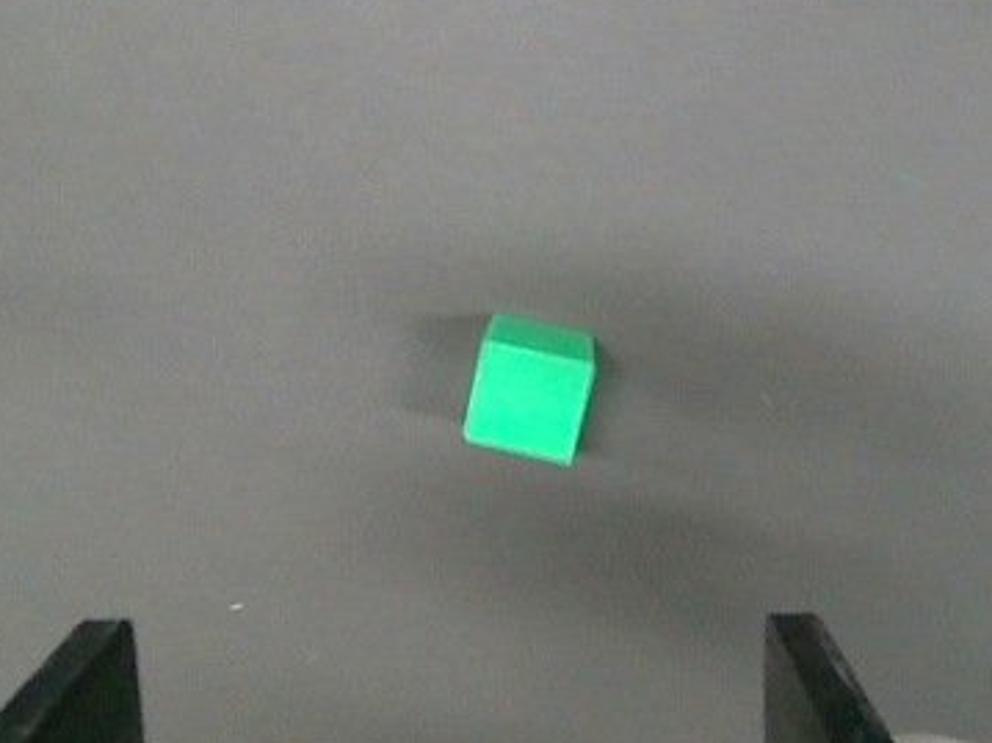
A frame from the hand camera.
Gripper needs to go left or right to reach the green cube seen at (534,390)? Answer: Right
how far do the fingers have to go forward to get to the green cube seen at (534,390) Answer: Approx. 182 millimetres
